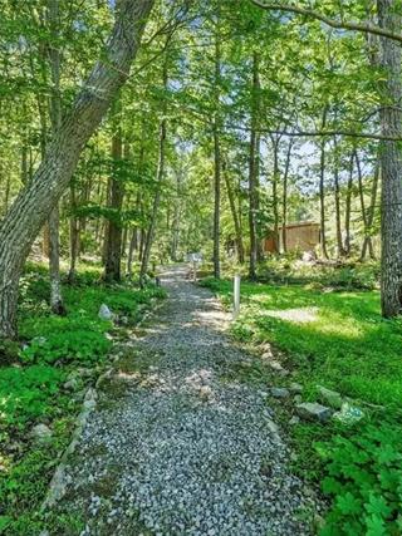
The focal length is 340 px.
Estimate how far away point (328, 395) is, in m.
3.459
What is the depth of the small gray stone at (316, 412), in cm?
323.6
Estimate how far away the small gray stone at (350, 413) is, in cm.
299.9
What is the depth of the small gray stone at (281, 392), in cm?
377.0
